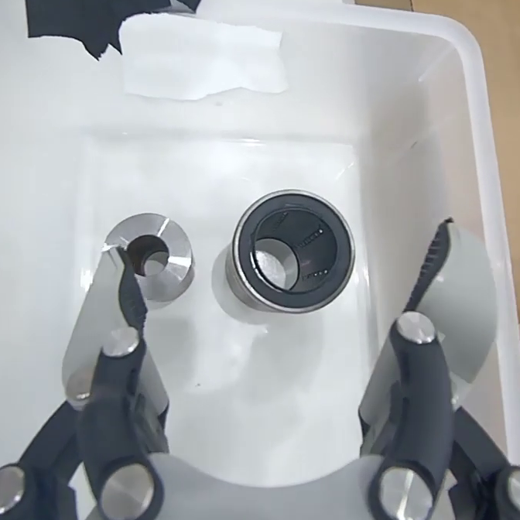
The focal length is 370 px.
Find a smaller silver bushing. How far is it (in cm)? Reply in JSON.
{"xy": [159, 248], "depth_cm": 16.5}
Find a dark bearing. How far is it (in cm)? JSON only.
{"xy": [290, 259], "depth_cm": 20.3}
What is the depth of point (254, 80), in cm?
17.8
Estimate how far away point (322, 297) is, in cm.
14.9
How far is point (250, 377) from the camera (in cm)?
20.7
